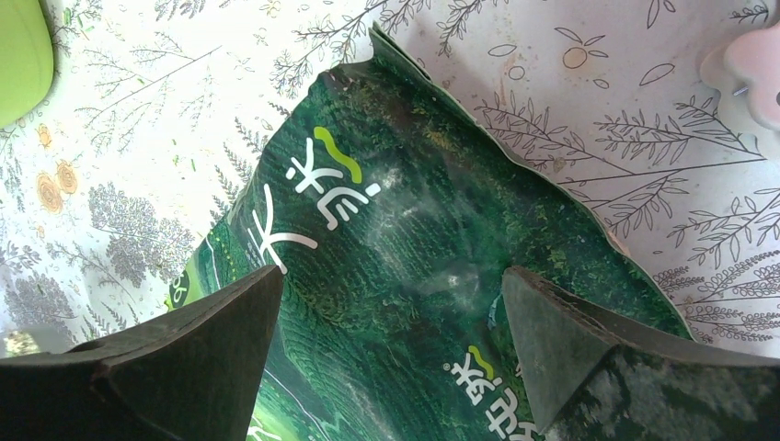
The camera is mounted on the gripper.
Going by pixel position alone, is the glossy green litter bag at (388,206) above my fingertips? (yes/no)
yes
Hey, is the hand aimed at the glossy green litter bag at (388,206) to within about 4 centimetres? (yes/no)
yes
